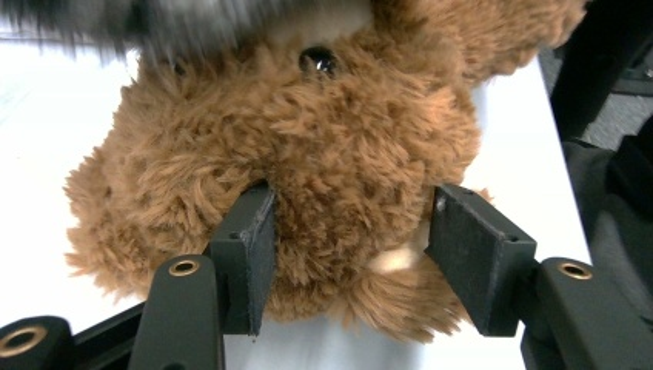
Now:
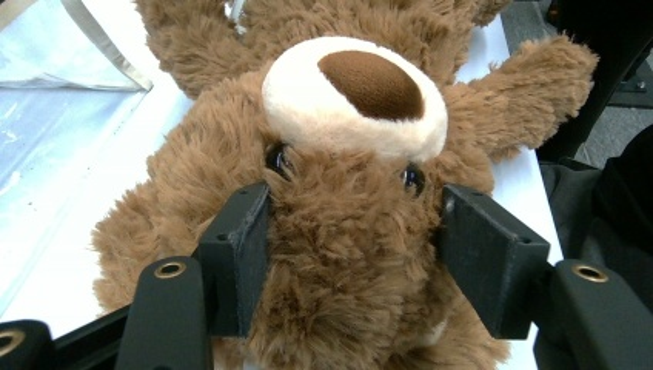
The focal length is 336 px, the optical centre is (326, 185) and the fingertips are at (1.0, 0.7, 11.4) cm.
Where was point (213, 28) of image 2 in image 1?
out of view
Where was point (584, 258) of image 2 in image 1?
[598, 234]
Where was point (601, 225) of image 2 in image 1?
[615, 203]
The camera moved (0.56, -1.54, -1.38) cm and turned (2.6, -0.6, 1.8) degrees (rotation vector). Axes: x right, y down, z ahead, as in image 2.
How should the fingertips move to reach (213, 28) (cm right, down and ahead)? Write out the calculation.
Match in image 1: out of view, so can't triangulate
Depth ≈ 18.3 cm
Right of the camera = (x - centre x) * depth / focal length = (213 - 326) * 18.3 / 336 = -6.2 cm
Down from the camera = (y - centre y) * depth / focal length = (28 - 185) * 18.3 / 336 = -8.6 cm
Offset = (right, down, depth) - fingertips = (-6.2, -8.6, 18.3) - (1.0, 0.7, 11.4) = (-7.2, -9.3, 6.9) cm
Would closing now pinch that exact spot? no
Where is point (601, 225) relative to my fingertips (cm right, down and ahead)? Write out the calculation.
Match in image 1: (615, 203)
Lens distortion: small
Corrected for the turn = (615, 203) rotated by (-2.6, 0.6, -1.8) degrees = (623, 209)
Disparity in x = 623 - 601 = 22 px
Pixels from centre = 623 - 326 = 297 px
Depth = (focal length * move right - pixels from centre * move ahead) / disparity = (336 * 0.56 - 297 * (-1.38)) / 22 = (188.16 - (-409.86)) / 22 = 598.02 / 22 = 27.2 cm
Right of the camera ≈ 22.5 cm
Down from the camera ≈ 3.3 cm
Offset = (right, down, depth) - fingertips = (22.5, 3.3, 27.2) - (1.0, 0.7, 11.4) = (21.5, 2.6, 15.8) cm
Would closing now pinch that exact spot? no
